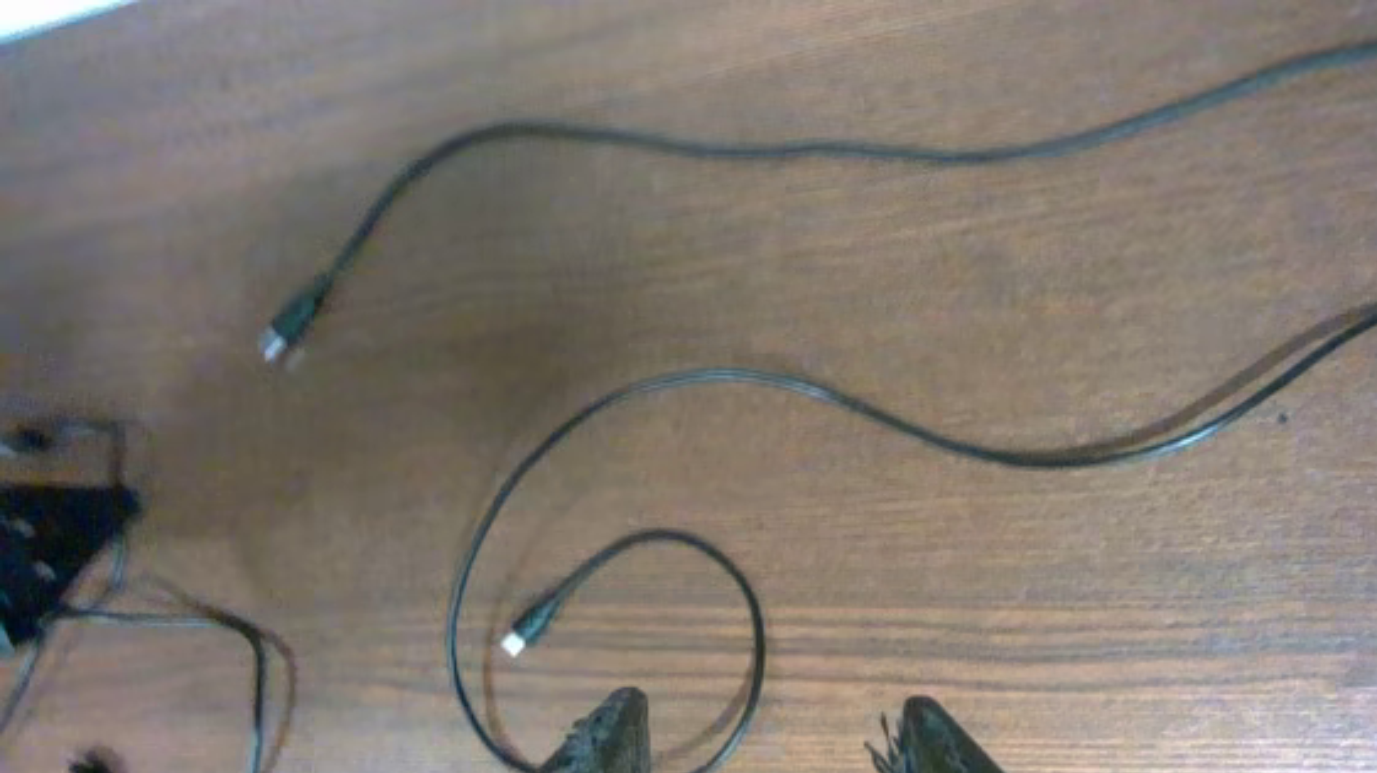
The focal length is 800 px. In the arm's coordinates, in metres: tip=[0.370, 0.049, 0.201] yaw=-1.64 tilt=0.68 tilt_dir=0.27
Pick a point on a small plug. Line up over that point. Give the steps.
Small plug: pixel (290, 322)
Spot straight below the gripper: (930, 651)
Error right in the picture: about -0.310 m
Error up in the picture: about 0.153 m
Picture right, in the arm's axes = (cos(yaw), sin(yaw)) = (cos(-1.64), sin(-1.64)) = (-0.069, -0.998)
Picture up, in the arm's axes = (-sin(yaw), cos(yaw)) = (0.998, -0.069)
Move = error right * picture right + error up * picture up = -0.310 * (-0.069, -0.998) + 0.153 * (0.998, -0.069) = (0.174, 0.299) m
New position = tip + move = (0.370, 0.049) + (0.174, 0.299) = (0.544, 0.348) m
Length of the move = sqrt(0.174^2 + 0.299^2) = 0.346 m
Lined up before the move (within 0.02 m)? 0.346 >= 0.02, so no
